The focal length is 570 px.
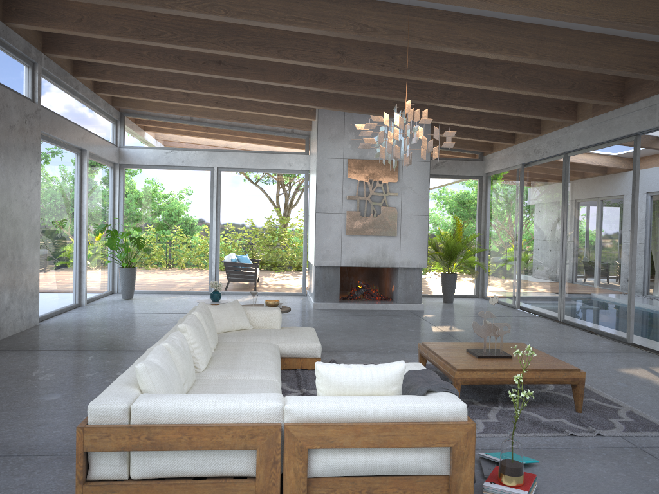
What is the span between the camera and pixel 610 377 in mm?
5640

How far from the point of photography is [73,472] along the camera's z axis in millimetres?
3187

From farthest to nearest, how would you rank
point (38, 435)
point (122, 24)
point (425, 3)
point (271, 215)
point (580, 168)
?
point (271, 215), point (580, 168), point (122, 24), point (425, 3), point (38, 435)

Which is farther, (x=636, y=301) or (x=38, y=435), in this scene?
(x=636, y=301)

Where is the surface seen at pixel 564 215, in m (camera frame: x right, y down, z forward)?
(3.82, -0.51, 9.29)

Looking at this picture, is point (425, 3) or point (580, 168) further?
point (580, 168)

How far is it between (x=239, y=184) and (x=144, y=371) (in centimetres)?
931

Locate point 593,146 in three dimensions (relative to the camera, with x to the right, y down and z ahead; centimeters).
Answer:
(390, -149, 844)

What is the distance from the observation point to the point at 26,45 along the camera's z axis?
7.32m

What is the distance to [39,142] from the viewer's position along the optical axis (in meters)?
7.80

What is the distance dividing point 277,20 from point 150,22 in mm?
1945

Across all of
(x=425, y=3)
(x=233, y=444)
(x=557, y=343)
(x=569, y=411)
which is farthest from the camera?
(x=557, y=343)

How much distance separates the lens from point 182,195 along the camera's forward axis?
11961mm

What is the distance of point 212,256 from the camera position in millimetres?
11992

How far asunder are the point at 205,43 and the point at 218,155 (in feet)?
16.8

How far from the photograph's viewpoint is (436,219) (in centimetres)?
1249

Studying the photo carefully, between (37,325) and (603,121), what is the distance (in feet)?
27.3

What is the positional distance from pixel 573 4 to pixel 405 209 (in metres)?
5.54

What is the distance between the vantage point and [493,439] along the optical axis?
152 inches

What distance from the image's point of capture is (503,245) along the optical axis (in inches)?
453

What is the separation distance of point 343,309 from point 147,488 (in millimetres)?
7503

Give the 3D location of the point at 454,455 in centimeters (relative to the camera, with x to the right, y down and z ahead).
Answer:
(64, 106, 290)

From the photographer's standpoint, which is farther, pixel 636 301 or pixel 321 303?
pixel 636 301
